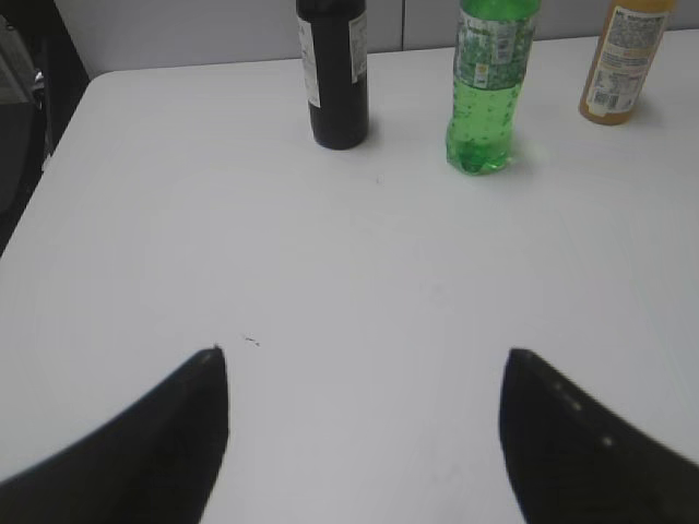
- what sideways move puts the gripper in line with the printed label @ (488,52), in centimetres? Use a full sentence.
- I need to move sideways to line up with the printed label @ (488,52), and the move is 9.7cm right.
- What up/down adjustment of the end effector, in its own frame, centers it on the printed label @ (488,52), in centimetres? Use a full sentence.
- The up/down offset of the printed label @ (488,52) from the tool axis, in the gripper's own frame, is 6.7cm up.
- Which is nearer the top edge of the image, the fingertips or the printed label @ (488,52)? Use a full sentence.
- The printed label @ (488,52) is closer to the top edge than the fingertips.
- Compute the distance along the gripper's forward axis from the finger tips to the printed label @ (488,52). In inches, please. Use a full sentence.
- The gripper's remaining advance to be level with the printed label @ (488,52) is 12.9in.
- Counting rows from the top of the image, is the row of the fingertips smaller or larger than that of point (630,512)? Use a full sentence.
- The row number is smaller for the fingertips.
